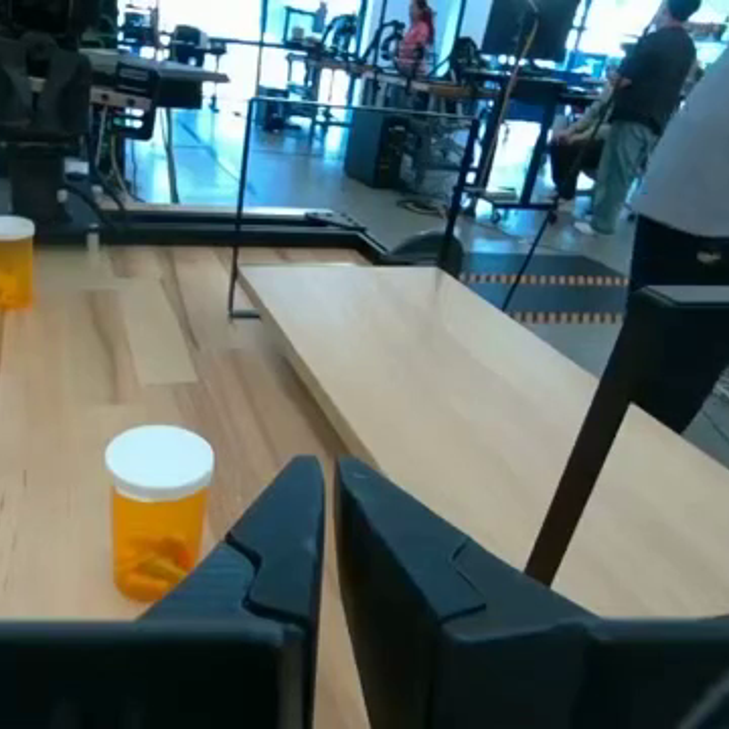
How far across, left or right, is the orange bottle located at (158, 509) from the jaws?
left 5.6 centimeters
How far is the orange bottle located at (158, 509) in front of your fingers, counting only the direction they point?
about 13.1 centimeters
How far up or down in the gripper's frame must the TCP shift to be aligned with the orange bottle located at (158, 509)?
down 8.8 centimeters
